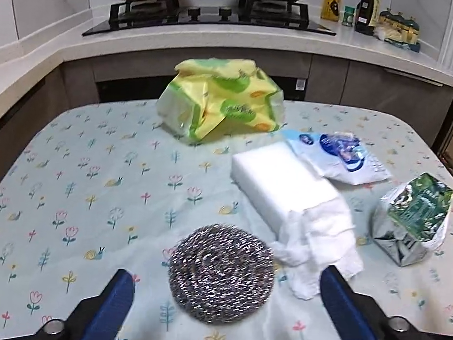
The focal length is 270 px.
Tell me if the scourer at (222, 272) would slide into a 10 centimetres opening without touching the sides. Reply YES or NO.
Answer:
YES
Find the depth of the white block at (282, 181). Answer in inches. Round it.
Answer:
10 inches
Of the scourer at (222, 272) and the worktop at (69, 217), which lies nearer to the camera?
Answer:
The scourer
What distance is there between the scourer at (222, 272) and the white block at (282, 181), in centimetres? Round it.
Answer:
11 centimetres
